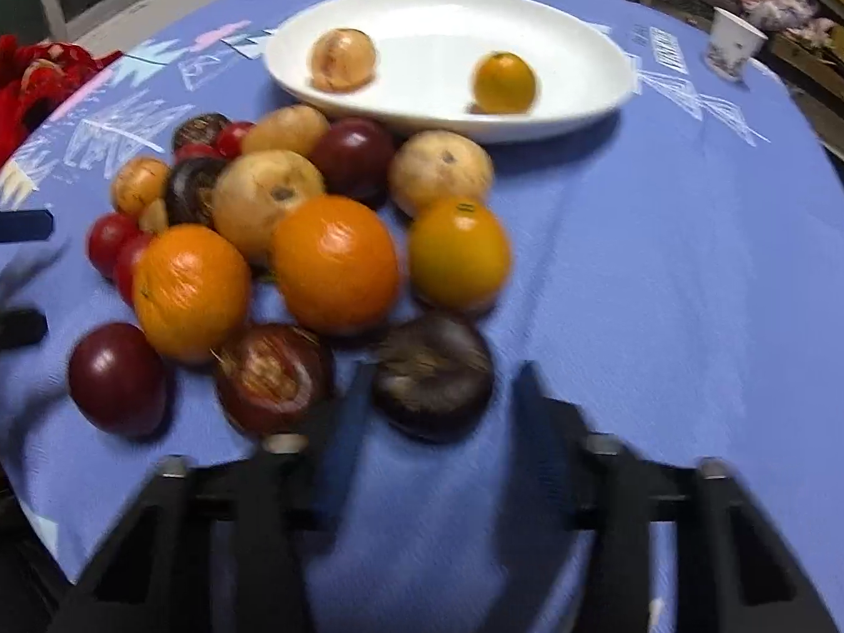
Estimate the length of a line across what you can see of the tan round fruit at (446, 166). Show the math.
Real span ≈ 4.3 cm
Edge pixels: (389, 180), (489, 157)
Span in the image = √((489 - 389)² + (180 - 157)²) = 103 px
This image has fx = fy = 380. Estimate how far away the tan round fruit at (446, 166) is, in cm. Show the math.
Depth = focal length · real span / span in the image = 380 · 4.3 / 103 = 15.9 cm
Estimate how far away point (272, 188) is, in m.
0.127
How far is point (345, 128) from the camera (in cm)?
15.2
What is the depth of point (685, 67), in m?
0.329
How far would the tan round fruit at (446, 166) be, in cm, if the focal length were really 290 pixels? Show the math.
Depth = focal length · real span / span in the image = 290 · 4.3 / 103 = 12.1 cm
